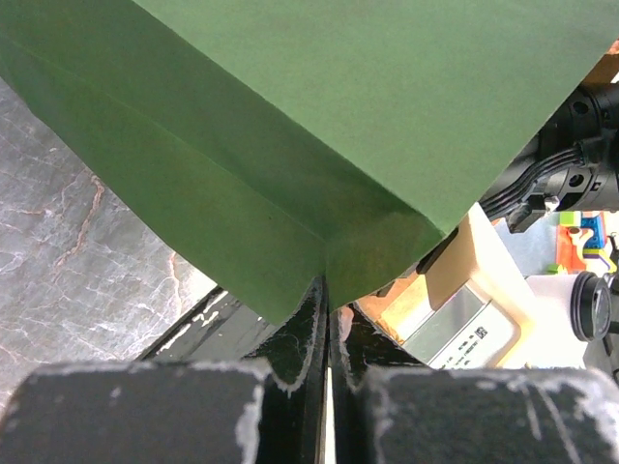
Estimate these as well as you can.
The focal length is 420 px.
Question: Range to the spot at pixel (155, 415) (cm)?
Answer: I'd say 3.2 cm.

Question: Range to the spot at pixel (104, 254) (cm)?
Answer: I'd say 28.4 cm.

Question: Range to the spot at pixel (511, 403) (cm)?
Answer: I'd say 3.1 cm.

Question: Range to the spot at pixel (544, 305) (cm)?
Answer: I'd say 51.5 cm.

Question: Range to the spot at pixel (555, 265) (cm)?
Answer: I'd say 68.8 cm.

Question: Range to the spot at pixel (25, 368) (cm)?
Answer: I'd say 25.8 cm.

